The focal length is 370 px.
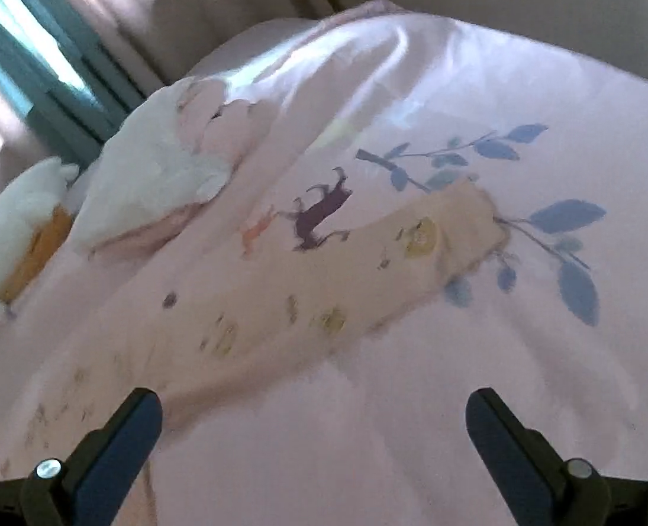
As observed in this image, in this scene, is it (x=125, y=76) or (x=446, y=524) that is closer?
(x=446, y=524)

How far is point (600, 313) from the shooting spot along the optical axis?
153 mm

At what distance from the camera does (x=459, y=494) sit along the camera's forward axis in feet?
0.445

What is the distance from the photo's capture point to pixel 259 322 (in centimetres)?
27.5

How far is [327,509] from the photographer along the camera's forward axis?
159 millimetres

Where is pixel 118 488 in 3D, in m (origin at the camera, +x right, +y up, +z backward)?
(-0.051, -0.055, -0.067)

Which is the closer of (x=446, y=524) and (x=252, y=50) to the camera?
(x=446, y=524)

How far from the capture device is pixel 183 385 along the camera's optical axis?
269 millimetres

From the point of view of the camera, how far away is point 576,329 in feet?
0.514

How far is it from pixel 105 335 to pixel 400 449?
1.263ft

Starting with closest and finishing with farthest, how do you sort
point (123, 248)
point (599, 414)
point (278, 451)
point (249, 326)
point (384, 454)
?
point (599, 414) → point (384, 454) → point (278, 451) → point (249, 326) → point (123, 248)

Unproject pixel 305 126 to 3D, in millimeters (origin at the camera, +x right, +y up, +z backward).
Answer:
(-23, 167, -424)

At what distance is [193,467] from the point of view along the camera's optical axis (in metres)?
0.215

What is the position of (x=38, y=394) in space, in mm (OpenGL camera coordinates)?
(-454, -201, -415)

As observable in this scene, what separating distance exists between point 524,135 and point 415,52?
0.243m

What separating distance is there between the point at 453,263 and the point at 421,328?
0.157ft

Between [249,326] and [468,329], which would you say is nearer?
[468,329]

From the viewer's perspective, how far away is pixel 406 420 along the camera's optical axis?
0.572 ft

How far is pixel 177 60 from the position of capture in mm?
1032

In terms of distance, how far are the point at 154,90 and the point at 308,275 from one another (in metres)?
1.108

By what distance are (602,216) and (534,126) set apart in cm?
11.4

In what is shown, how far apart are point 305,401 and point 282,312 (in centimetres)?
7.8

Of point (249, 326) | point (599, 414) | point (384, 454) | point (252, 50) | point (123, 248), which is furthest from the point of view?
point (252, 50)
